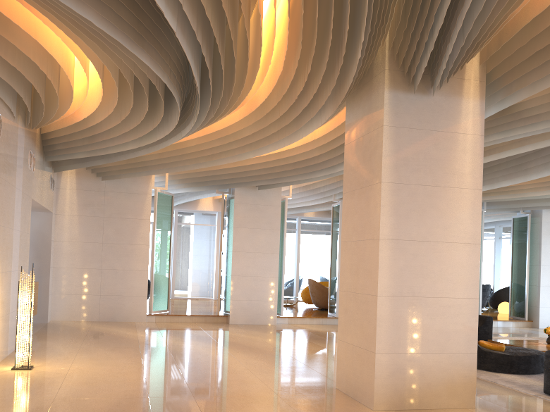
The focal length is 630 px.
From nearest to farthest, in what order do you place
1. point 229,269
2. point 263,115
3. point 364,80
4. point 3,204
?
point 364,80, point 3,204, point 263,115, point 229,269

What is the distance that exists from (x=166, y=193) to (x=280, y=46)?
30.5ft

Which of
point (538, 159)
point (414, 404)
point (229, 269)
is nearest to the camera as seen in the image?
point (414, 404)

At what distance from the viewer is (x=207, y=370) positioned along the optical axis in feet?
29.1

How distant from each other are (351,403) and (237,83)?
466 cm

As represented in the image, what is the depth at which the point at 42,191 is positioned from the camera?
1296 centimetres

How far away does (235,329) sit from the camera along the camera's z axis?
14743mm

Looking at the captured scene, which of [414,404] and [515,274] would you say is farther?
[515,274]

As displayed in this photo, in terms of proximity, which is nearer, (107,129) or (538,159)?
(107,129)

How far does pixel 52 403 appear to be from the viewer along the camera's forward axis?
21.3ft

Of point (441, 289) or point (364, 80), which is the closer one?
point (441, 289)

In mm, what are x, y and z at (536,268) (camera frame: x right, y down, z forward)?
(7797, 1864, 18374)

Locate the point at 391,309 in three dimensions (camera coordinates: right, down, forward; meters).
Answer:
(1.28, 1.14, 6.78)

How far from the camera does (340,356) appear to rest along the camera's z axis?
7738 mm

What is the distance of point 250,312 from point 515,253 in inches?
346

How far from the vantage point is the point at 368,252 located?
7.10 meters

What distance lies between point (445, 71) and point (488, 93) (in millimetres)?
1120

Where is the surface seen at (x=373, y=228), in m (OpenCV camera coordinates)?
(1.11, 0.25, 7.01)

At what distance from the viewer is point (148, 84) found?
838 cm

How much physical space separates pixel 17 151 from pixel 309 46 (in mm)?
5172

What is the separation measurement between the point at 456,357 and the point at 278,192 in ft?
32.9

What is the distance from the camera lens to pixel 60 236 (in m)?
15.4

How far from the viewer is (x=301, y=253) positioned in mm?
24499
